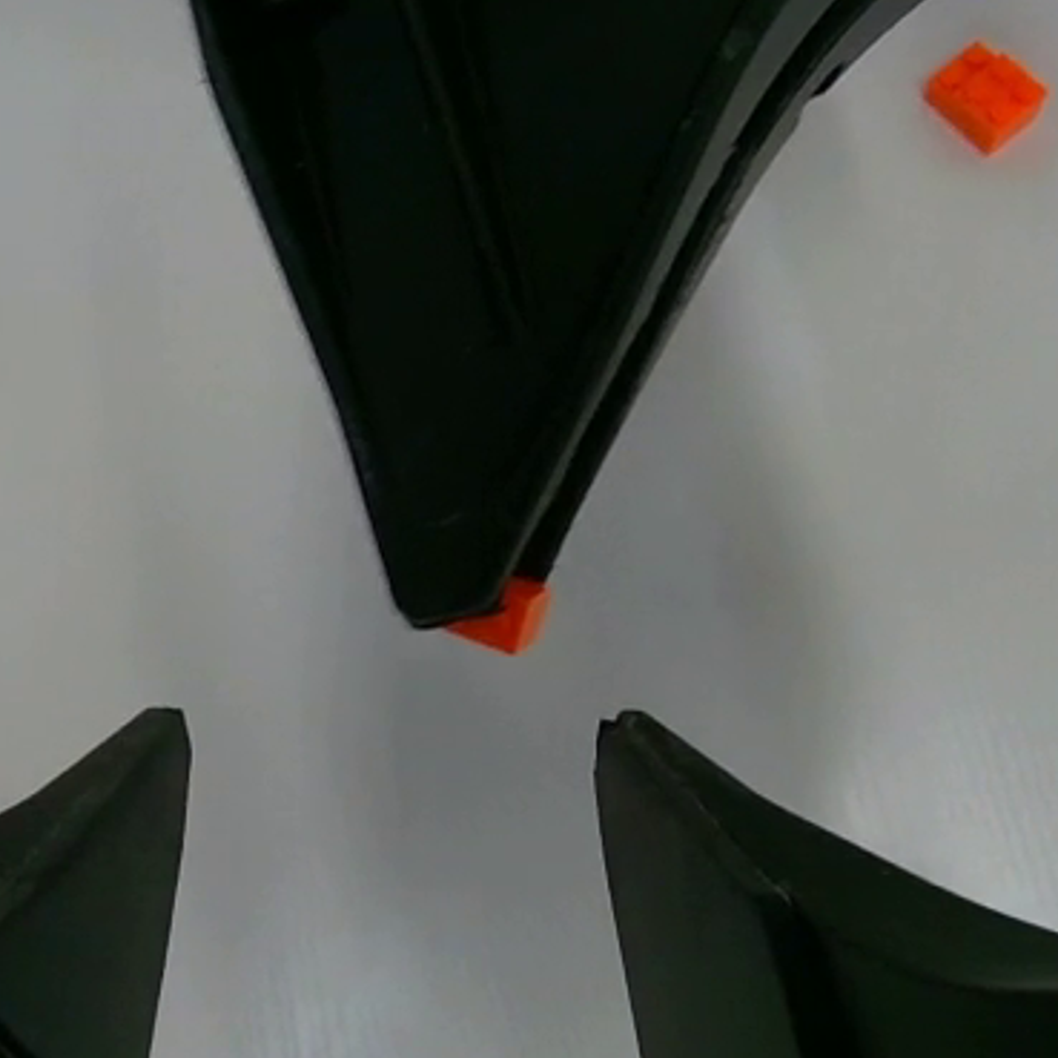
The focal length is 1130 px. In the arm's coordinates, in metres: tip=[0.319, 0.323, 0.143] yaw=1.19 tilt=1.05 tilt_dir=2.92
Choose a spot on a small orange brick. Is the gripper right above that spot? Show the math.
Small orange brick: at (984, 93)
Going straight down, the gripper lands at: (555, 757)
Gap right in the picture ≈ 0.116 m
Gap up in the picture ≈ 0.164 m
Picture right, in the arm's axes = (cos(yaw), sin(yaw)) = (cos(1.19), sin(1.19)) = (0.372, 0.928)
Picture up, in the arm's axes = (-sin(yaw), cos(yaw)) = (-0.928, 0.372)
Move = gap right × picture right + gap up × picture up = 0.116 × (0.372, 0.928) + 0.164 × (-0.928, 0.372) = (-0.109, 0.169) m
Target = tip + move = (0.319, 0.323) + (-0.109, 0.169) = (0.210, 0.492) m
Length of the move = √((-0.109)² + 0.169²) = 0.201 m
Lined up (within 0.02 m)? 0.201 ≥ 0.02, so no
